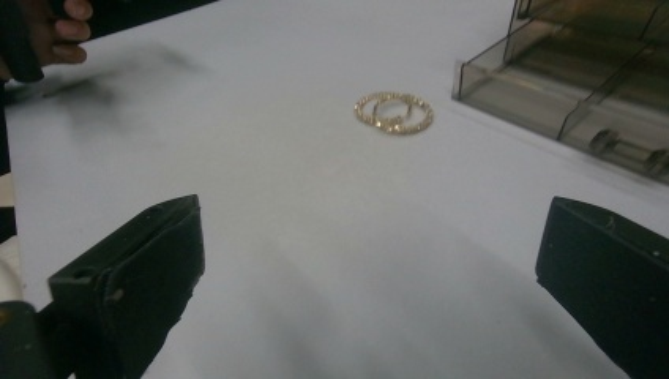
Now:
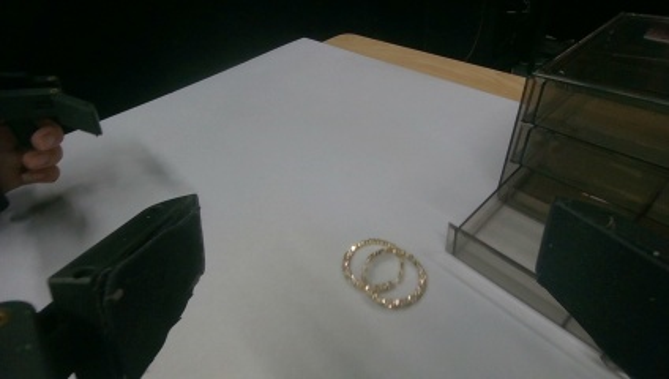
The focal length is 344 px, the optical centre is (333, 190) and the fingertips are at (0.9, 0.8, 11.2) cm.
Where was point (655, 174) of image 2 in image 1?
out of view
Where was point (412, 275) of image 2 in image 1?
[419, 113]
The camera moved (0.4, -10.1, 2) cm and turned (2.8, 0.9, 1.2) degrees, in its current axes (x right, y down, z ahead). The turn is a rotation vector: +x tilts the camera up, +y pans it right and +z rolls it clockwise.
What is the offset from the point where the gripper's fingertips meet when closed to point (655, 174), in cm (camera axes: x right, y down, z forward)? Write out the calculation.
Match in image 1: out of view, so can't triangulate
Estimated depth ≈ 18.2 cm
Right of the camera ≈ 17.3 cm
Down from the camera ≈ -0.9 cm
Offset = (right, down, depth) - fingertips = (17.3, -0.9, 18.2) - (0.9, 0.8, 11.2) = (16.4, -1.7, 7.0) cm
If I closed now, would that point be between the fingertips? no
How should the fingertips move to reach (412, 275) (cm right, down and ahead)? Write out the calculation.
Match in image 1: (419, 113)
Lens distortion: small
With the camera's turn undone = (419, 113) rotated by (-2.8, -0.9, -1.2) degrees = (411, 129)
Shift in y = 129 - 275 = -146 px
Pixels from centre = 129 - 190 = -61 px
Depth = (focal length * move down - pixels from centre * move ahead) / shift = (344 * (-10.1) - (-61) * 2) / (-146) = (-3474.4 - (-122)) / (-146) = -3352.4 / (-146) = 23.0 cm
Right of the camera = (x - centre x) * depth / focal length = (412 - 333) * 23.0 / 344 = 5.3 cm
Down from the camera = (y - centre y) * depth / focal length = (275 - 190) * 23.0 / 344 = 5.7 cm
Offset = (right, down, depth) - fingertips = (5.3, 5.7, 23.0) - (0.9, 0.8, 11.2) = (4.4, 4.9, 11.8) cm
If I closed now, would that point be between the fingertips? no
